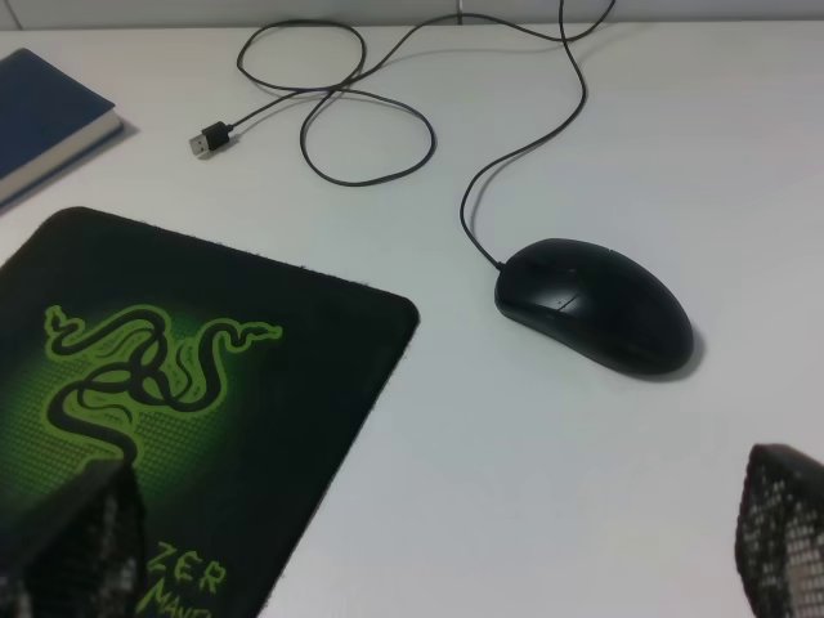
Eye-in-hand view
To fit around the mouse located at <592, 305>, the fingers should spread 2.3 inches.
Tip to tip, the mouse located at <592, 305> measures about 4.4 inches.
